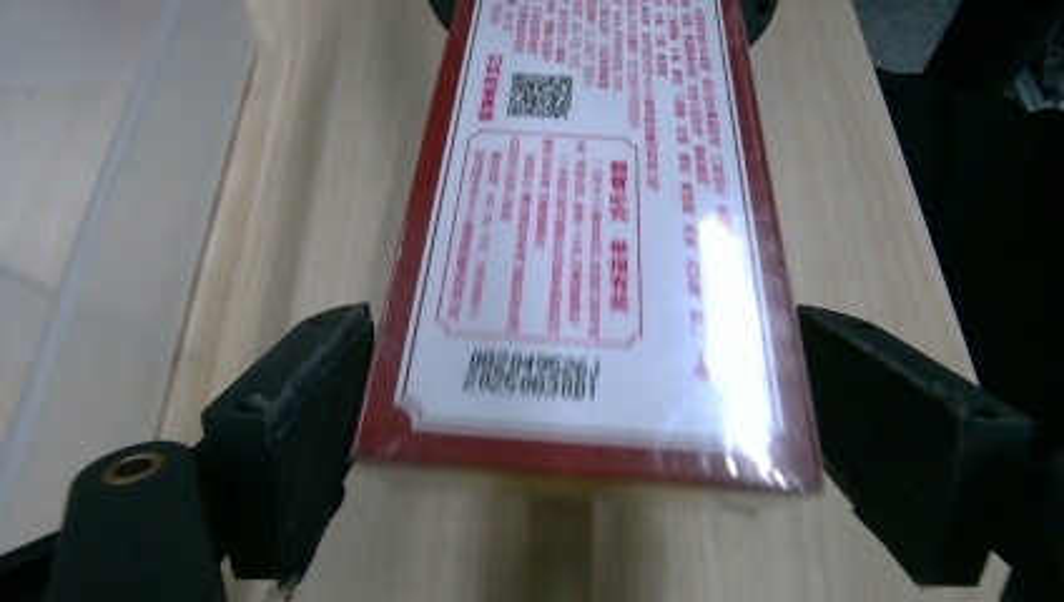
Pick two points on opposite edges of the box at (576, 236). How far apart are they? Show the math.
Real size ≈ 6.2 cm
Edge pixels: (404, 227), (780, 247)
Size in the image = √((780 - 404)² + (247 - 227)²) = 377 px
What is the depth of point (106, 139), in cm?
18.1
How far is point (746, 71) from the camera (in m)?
0.106
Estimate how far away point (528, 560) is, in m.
0.135
